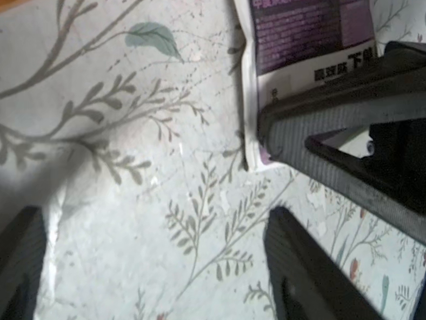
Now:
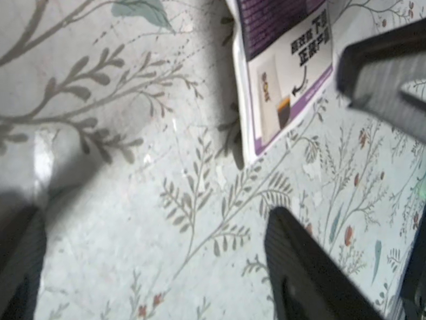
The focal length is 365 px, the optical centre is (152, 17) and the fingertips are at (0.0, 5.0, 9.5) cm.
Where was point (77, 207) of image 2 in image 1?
[87, 223]
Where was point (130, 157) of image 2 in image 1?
[138, 178]
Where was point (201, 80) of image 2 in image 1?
[207, 107]
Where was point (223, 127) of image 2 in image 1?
[228, 153]
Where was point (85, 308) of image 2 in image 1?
out of view
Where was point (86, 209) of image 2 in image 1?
[95, 226]
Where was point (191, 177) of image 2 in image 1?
[195, 200]
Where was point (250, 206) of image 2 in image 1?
[253, 232]
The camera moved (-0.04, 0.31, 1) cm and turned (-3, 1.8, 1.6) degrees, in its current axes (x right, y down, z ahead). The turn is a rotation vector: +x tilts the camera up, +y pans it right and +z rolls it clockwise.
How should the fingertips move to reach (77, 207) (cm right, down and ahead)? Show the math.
Match in image 1: (87, 223)
Lens distortion: small
With the camera's turn undone = (87, 223) rotated by (3, -1.8, -1.6) degrees = (82, 201)
Disparity in y = 201 − 207 = -6 px, too small to triangulate
Depth ≈ 10.5 cm
Right of the camera ≈ -2.2 cm
Down from the camera ≈ 5.1 cm
Offset = (right, down, depth) − fingertips = (-2.2, 5.1, 10.5) − (0.0, 5.0, 9.5) = (-2.2, 0.1, 1.0) cm
Between the fingers? maybe
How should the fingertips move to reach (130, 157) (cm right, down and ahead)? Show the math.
Match in image 1: (138, 178)
Lens distortion: small
With the camera's turn undone = (138, 178) rotated by (3, -1.8, -1.6) degrees = (131, 156)
Disparity in x = 131 − 130 = 1 px, too small to triangulate
Depth ≈ 11.7 cm
Right of the camera ≈ -0.7 cm
Down from the camera ≈ 4.2 cm
Offset = (right, down, depth) − fingertips = (-0.7, 4.2, 11.7) − (0.0, 5.0, 9.5) = (-0.7, -0.8, 2.2) cm
Between the fingers? no
